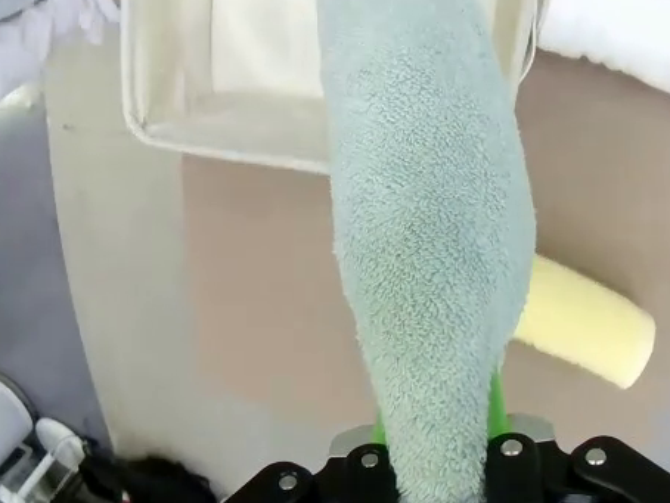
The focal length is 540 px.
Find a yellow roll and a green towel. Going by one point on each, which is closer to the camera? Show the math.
Yellow roll: pixel (576, 322), depth ≈ 46.5 cm
Green towel: pixel (433, 204), depth ≈ 12.9 cm
Comparison: 12.9 < 46.5
Closer to the camera: green towel
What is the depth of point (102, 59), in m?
1.38
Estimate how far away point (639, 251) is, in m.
0.50
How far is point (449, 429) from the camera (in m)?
0.11
